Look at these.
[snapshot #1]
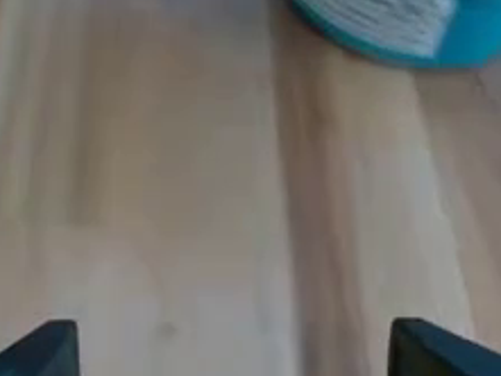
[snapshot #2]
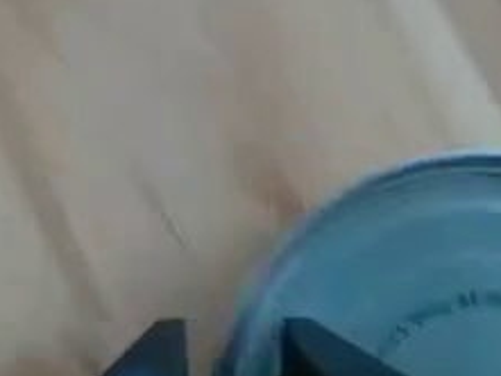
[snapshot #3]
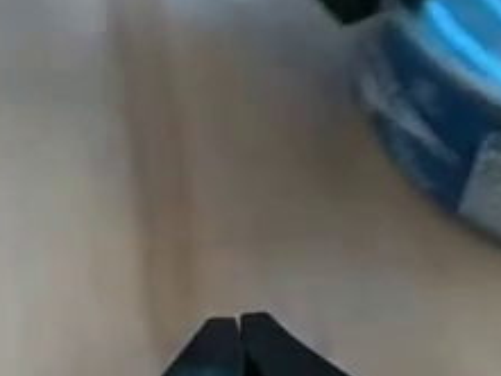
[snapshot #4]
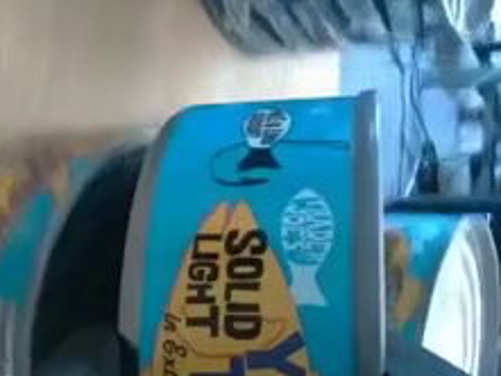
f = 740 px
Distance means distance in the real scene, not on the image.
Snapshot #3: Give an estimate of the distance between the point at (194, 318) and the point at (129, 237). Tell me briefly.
About 2 cm apart.
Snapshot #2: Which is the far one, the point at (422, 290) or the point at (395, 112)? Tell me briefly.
The point at (395, 112) lies farther out.
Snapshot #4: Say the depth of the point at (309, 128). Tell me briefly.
Looks like 10 cm.
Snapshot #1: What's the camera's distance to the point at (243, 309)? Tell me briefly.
About 18 cm from the camera.
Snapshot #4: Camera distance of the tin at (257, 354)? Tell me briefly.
Its depth is about 9 cm.
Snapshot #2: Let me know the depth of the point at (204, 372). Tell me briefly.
Somewhere near 14 cm.
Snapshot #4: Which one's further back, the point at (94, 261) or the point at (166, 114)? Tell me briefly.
It would be the point at (166, 114).
